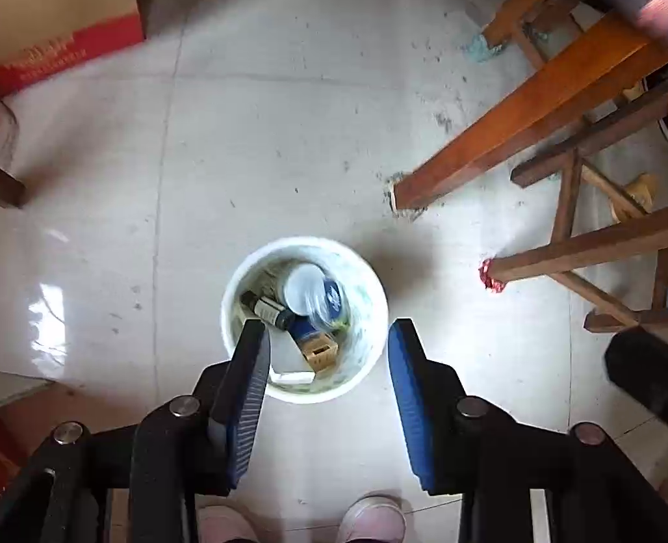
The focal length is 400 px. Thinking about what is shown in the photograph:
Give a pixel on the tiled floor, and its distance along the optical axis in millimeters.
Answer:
(265,124), 608 millimeters

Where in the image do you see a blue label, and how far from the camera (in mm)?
(333, 300), 514 mm

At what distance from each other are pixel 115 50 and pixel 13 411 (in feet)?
2.091

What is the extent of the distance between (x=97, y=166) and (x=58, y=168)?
74 mm

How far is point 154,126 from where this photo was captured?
564mm

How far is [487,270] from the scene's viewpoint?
2.182 ft

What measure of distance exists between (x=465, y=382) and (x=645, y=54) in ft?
1.873

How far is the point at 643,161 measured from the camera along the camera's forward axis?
843 millimetres

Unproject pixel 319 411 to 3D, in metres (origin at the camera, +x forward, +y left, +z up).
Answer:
(0.579, 0.022, -0.213)

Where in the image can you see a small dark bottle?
(268, 309)

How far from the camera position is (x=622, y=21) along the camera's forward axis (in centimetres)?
18.2

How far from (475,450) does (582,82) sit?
29.8cm

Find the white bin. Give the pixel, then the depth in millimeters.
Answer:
(362,371), 427 millimeters

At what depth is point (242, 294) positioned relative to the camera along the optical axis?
0.442 meters

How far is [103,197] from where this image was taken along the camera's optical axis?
21.02 inches

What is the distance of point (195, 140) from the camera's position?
57.8 cm

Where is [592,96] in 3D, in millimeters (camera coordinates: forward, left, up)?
(253, -214, 137)

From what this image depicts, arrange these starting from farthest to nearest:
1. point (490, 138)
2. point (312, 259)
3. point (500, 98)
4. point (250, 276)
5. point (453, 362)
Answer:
point (500, 98) > point (453, 362) > point (312, 259) > point (250, 276) > point (490, 138)

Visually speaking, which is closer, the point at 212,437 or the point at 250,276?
the point at 212,437

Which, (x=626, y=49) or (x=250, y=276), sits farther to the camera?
(x=250, y=276)

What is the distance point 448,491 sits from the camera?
0.070 m
